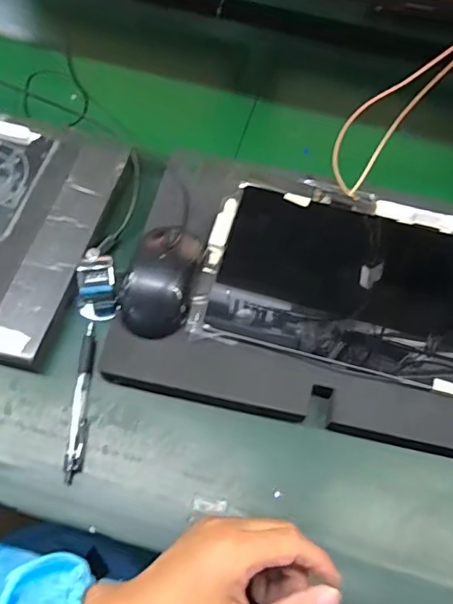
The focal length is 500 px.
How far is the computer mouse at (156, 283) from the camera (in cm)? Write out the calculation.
Edge pixels: (173, 226), (145, 339)
Real size across the line of sight ~ 10.6 cm
Size in the image = sqrt((173 - 145)**2 + (339 - 226)**2) = 116 px
Depth = focal length * real size / size in the image = 500 * 10.6 / 116 = 45.7 cm
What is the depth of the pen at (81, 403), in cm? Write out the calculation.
Edge pixels: (92, 321), (70, 485)
Real size across the line of sight ~ 14.5 cm
Size in the image = sqrt((92 - 70)**2 + (485 - 321)**2) = 165 px
Depth = focal length * real size / size in the image = 500 * 14.5 / 165 = 43.9 cm
